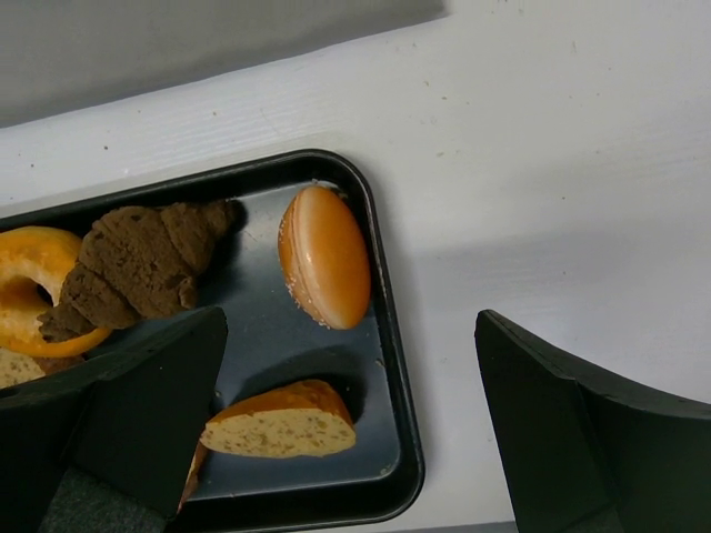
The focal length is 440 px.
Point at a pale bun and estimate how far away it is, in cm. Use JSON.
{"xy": [322, 243], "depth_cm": 23.5}
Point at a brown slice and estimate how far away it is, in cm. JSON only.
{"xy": [300, 419], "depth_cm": 25.7}
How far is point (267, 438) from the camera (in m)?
0.275
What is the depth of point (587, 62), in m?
0.254
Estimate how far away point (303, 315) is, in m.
0.291
